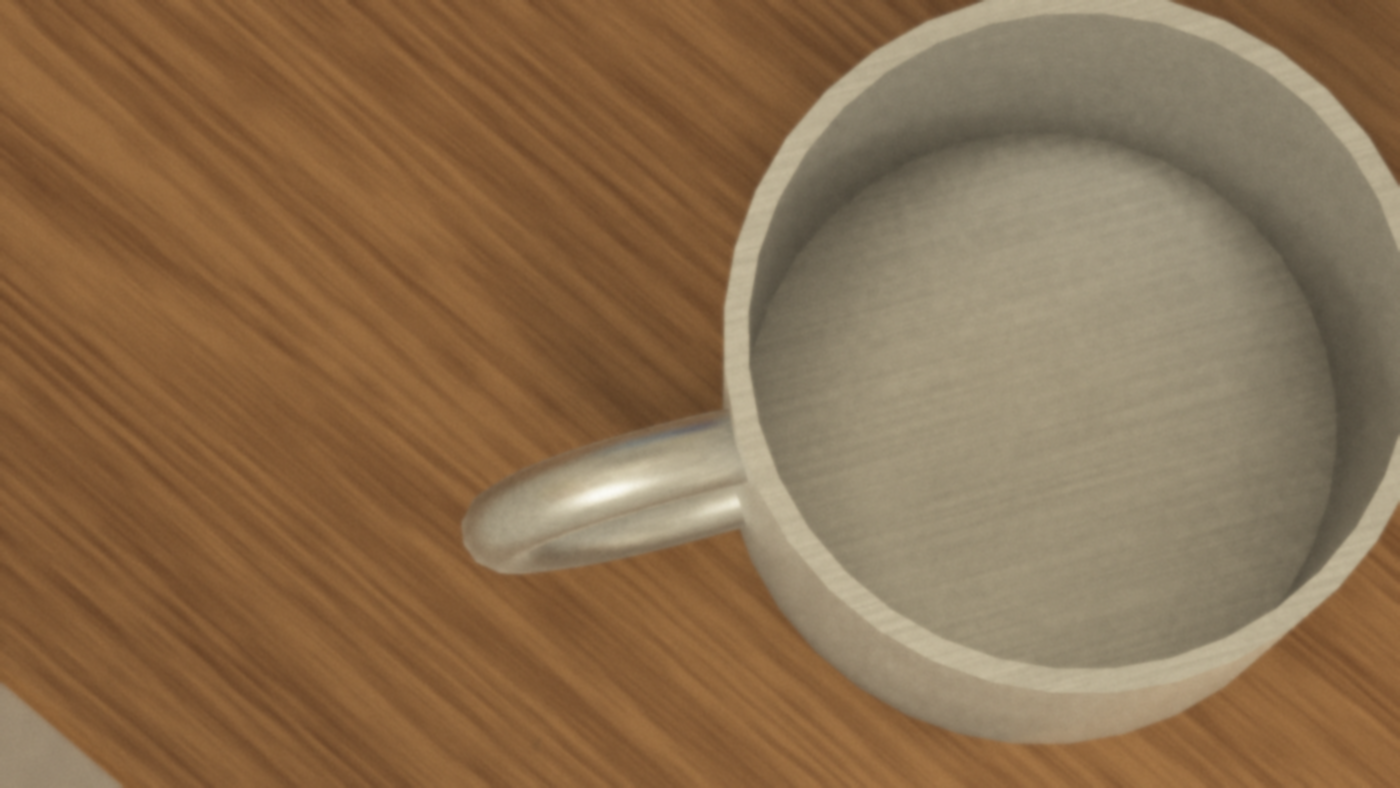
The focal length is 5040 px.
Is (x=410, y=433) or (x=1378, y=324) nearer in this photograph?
(x=1378, y=324)

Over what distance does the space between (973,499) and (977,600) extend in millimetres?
14

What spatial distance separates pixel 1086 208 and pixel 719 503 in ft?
0.232

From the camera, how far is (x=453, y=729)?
699mm

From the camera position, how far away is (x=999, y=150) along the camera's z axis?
70.7 cm

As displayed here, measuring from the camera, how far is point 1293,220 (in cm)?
68.2

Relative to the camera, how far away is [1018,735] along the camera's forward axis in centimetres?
68.5

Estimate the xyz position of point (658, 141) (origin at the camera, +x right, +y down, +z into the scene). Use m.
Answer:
(-0.006, -0.036, 0.711)

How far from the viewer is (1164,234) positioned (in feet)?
2.313

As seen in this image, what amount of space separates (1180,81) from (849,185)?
2.20 inches

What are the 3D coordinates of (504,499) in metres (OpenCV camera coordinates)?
(-0.025, 0.013, 0.640)

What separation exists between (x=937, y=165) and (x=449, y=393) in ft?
0.248

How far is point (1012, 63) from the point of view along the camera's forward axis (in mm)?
658

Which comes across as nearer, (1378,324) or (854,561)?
(1378,324)

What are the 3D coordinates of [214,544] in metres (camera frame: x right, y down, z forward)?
(-0.068, 0.021, 0.703)

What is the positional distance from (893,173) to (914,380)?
0.029m

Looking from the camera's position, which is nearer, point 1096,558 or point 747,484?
point 747,484

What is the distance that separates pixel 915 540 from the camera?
69.9cm

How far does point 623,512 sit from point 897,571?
2.89 inches

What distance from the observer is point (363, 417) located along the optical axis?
0.706 metres

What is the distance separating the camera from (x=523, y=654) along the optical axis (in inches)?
27.59
